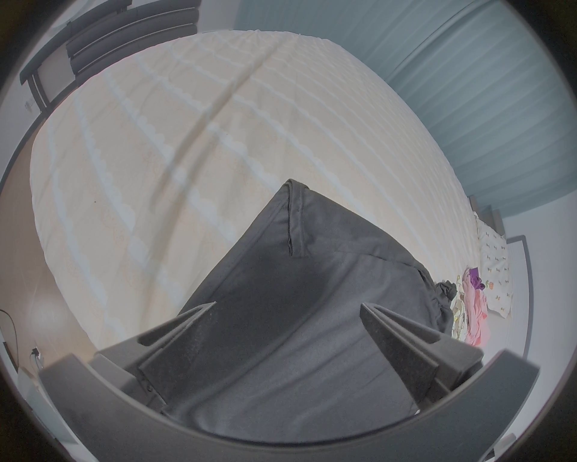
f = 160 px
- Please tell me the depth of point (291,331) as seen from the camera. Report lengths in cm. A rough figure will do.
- About 14 cm.
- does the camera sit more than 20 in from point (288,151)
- Nope.
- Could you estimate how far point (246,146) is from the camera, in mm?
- About 177 mm.
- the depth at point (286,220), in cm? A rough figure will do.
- About 17 cm.
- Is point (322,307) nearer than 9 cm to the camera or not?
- Nope.
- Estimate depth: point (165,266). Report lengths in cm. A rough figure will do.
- About 12 cm.
